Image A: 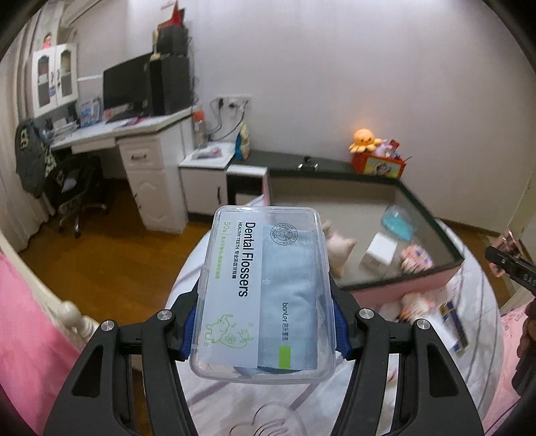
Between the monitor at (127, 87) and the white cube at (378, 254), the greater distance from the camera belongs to the monitor.
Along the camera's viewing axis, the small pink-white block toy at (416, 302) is 7.2 inches out.
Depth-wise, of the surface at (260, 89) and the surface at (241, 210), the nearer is the surface at (241, 210).
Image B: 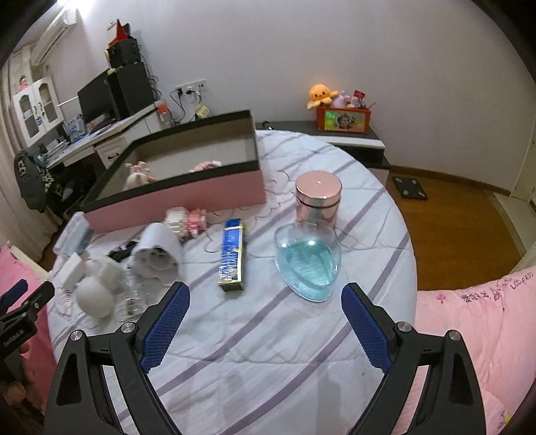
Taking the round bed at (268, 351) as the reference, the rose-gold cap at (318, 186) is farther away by 1.9 inches.
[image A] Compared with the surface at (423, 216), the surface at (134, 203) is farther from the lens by 49.0 inches.
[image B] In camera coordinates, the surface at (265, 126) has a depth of 46.3 inches.
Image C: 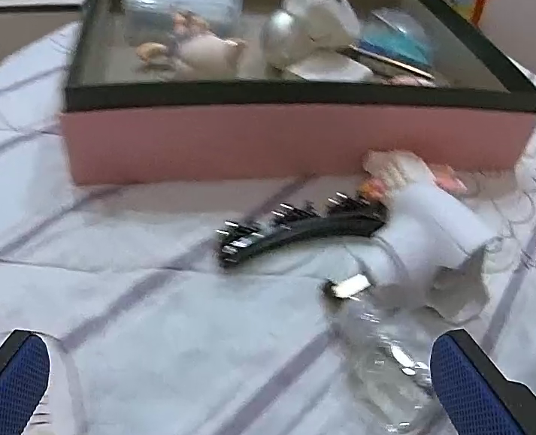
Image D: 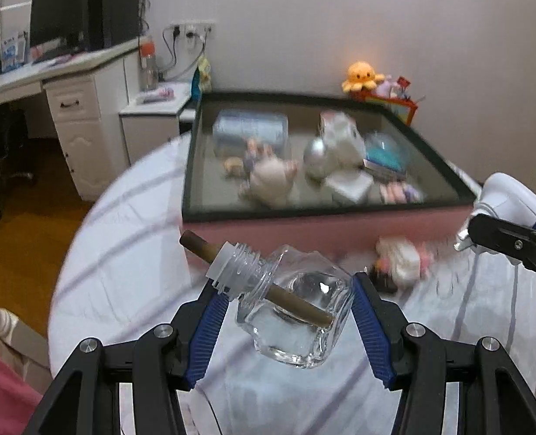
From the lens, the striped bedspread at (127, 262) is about 7.7 inches away.
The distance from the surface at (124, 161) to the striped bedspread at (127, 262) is 46.7 inches.
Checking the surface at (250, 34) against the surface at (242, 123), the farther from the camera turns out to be the surface at (250, 34).
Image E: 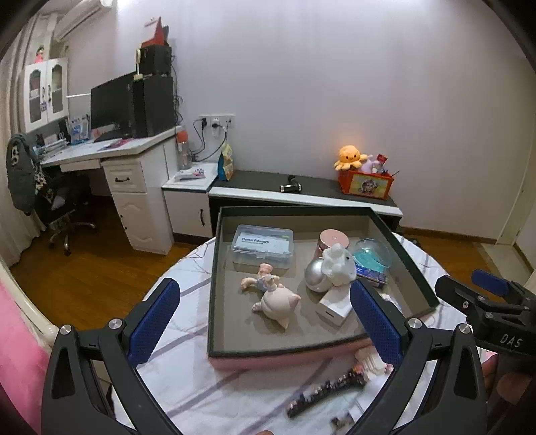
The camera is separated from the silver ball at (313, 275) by 9.9 inches.
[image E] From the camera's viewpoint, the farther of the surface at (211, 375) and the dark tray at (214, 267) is the dark tray at (214, 267).
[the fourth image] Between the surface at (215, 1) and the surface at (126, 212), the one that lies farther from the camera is the surface at (215, 1).
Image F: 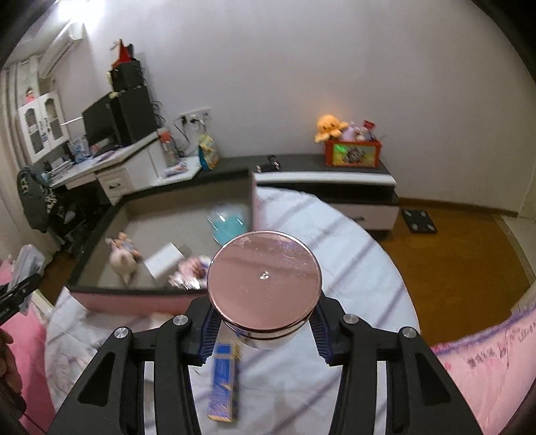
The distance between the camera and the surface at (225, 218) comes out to 12.9 inches.
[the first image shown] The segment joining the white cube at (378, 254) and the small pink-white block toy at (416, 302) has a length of 3.2 inches.
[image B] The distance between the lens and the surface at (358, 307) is 3.4 inches.
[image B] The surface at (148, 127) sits 43.9 inches from the camera.
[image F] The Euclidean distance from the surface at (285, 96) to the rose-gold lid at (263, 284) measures 51.1 inches.
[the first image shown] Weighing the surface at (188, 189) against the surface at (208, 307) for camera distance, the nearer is the surface at (208, 307).
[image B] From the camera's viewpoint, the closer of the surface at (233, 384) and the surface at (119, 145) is the surface at (233, 384).
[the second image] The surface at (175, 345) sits 5.6 inches from the camera.
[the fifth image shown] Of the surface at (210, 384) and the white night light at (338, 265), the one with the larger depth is the white night light at (338, 265).
